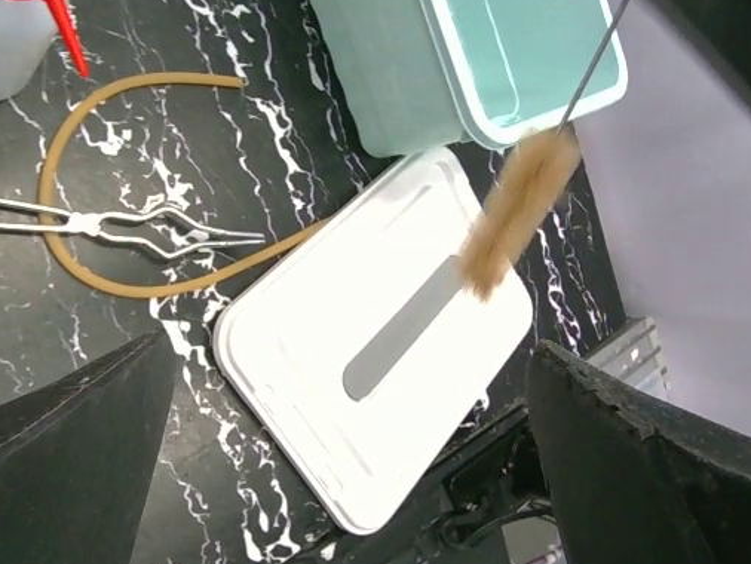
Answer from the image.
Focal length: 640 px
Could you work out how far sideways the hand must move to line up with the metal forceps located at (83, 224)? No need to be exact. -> 16 cm left or so.
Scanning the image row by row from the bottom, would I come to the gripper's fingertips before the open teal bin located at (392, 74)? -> Yes.
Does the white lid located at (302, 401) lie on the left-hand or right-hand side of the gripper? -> Left, that's it.
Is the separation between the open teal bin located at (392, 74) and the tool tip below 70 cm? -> Yes.
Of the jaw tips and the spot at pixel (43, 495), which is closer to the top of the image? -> The jaw tips are closer to the top edge than the spot at pixel (43, 495).
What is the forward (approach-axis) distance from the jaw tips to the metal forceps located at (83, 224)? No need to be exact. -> 19 cm more.
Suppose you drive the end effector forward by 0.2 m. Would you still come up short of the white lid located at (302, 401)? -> No.
